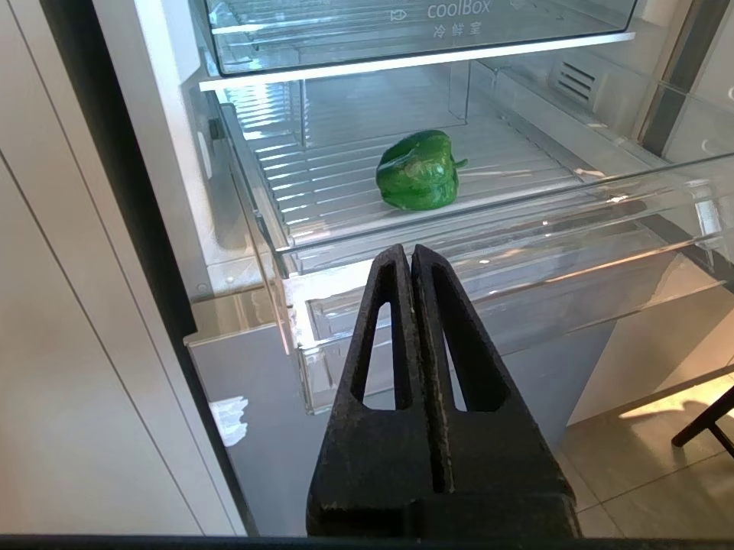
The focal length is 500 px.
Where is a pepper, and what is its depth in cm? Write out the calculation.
Position in the image: (419, 170)
Edge pixels: (381, 194), (453, 158)
Size in the image = √((453 - 381)² + (194 - 158)²) = 80 px
Physical size ≈ 8.3 cm
Depth = focal length × physical size / size in the image = 500 × 8.3 / 80 = 51.9 cm
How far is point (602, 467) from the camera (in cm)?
120.7
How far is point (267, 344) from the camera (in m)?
0.528
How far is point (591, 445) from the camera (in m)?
1.251
